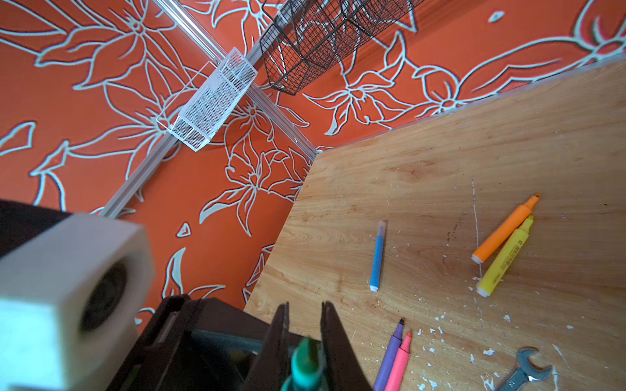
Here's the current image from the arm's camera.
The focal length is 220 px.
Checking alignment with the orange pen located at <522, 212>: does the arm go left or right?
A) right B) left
A
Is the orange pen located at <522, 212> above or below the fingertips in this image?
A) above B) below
A
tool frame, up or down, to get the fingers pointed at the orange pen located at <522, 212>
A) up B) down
B
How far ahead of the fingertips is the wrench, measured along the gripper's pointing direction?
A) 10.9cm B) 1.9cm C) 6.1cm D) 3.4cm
C
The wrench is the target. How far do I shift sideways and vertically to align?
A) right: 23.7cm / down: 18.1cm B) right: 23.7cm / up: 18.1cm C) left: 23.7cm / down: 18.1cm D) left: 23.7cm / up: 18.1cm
A
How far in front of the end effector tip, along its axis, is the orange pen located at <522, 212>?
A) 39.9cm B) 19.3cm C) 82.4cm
B
